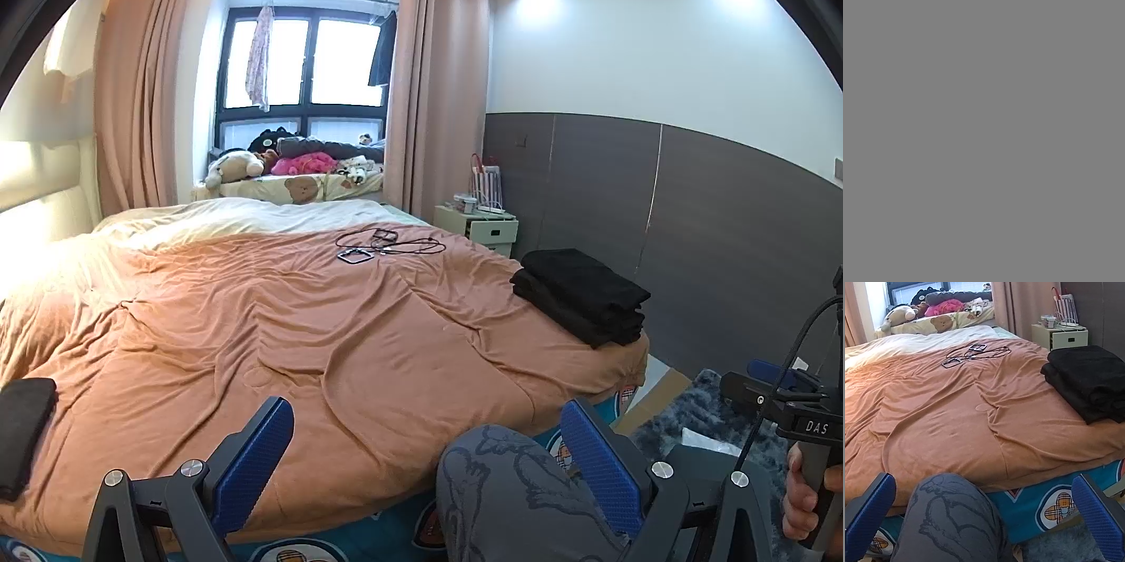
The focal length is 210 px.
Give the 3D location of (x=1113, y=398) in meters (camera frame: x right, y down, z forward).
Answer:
(0.322, -0.057, 0.481)

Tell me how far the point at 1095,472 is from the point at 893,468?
493 millimetres

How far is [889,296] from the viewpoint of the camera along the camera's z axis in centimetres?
213.9

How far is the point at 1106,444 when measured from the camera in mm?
490

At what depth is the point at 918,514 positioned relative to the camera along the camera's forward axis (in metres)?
0.279

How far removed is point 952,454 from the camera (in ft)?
1.476

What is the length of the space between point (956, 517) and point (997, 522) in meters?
0.097

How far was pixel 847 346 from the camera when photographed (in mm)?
1611

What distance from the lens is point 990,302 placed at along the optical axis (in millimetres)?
1822

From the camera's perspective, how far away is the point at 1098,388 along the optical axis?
0.474 m

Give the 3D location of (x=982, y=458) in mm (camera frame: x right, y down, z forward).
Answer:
(-5, 74, 441)

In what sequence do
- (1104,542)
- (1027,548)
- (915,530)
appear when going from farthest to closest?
1. (1027,548)
2. (915,530)
3. (1104,542)

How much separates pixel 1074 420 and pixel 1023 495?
221 mm

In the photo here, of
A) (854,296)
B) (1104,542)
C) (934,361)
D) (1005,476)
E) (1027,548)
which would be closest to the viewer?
(1104,542)

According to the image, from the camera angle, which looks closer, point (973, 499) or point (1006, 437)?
point (973, 499)

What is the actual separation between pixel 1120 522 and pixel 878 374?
108.9cm

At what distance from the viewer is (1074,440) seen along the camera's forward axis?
47.5 centimetres

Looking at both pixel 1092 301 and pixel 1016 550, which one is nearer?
pixel 1016 550

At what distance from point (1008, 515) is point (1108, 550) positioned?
1.512ft

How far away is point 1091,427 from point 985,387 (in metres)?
0.355

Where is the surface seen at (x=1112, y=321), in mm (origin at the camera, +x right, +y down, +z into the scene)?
(1010, -778, 1392)

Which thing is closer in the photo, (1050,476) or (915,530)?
(915,530)

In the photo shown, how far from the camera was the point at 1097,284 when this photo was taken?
4.534ft
